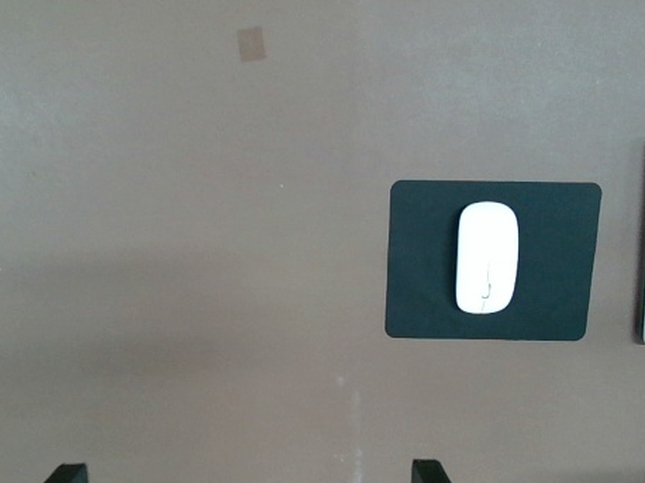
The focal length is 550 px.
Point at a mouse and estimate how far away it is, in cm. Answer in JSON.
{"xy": [487, 224], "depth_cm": 52.8}
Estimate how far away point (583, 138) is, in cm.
52.4
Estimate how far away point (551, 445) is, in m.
0.587
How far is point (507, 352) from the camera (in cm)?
56.9
